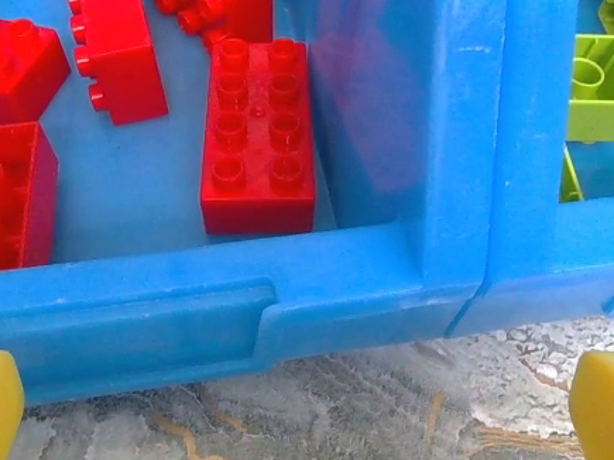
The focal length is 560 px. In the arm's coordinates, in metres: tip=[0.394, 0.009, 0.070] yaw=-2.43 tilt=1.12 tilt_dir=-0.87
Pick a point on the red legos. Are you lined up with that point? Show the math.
Red legos: at (259, 133)
Spot straight below the gripper: (288, 453)
Offset right in the image ≈ -0.010 m
Offset up in the image ≈ 0.082 m
Image right, in the arm's axes = (cos(yaw), sin(yaw)) = (cos(-2.43), sin(-2.43)) = (-0.757, -0.653)
Image up, in the arm's axes = (-sin(yaw), cos(yaw)) = (0.653, -0.757)
Move = offset right * image right + offset up * image up = -0.010 * (-0.757, -0.653) + 0.082 * (0.653, -0.757) = (0.061, -0.056) m
Target = tip + move = (0.394, 0.009) + (0.061, -0.056) = (0.455, -0.047) m
Distance to move = sqrt(0.061^2 + (-0.056)^2) = 0.083 m
Lined up (within 0.02 m)? 0.083 >= 0.02, so no
